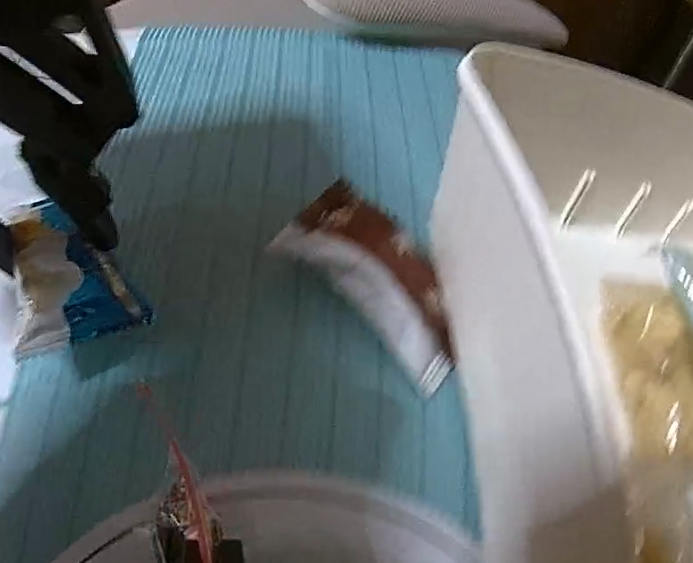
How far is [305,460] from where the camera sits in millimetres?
183

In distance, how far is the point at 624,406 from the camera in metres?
0.216

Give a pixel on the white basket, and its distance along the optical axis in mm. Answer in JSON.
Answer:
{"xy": [502, 298], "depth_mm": 166}

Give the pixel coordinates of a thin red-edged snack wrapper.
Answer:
(181, 486)

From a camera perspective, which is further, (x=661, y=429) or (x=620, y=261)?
(x=620, y=261)

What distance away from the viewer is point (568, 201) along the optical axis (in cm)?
25.7

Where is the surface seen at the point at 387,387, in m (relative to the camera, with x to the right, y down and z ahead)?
(0.016, 0.039, 0.204)

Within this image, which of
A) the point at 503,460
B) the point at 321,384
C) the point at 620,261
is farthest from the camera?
the point at 620,261

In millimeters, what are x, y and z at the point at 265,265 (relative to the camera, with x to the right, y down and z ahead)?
(-33, -7, 227)

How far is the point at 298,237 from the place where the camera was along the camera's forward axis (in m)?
0.213

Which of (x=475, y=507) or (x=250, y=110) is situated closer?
(x=475, y=507)

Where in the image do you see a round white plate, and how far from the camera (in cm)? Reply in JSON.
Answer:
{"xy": [297, 522], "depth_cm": 17.0}

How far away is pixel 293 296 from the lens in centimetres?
22.0

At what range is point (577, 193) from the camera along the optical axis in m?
0.251

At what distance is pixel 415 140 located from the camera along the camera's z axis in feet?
0.973

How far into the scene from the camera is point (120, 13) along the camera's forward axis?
0.740 meters

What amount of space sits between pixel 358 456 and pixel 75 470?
0.335 ft

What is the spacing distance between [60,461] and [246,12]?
749mm

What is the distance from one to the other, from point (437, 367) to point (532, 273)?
7.5cm

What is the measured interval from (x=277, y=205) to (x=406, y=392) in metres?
0.103
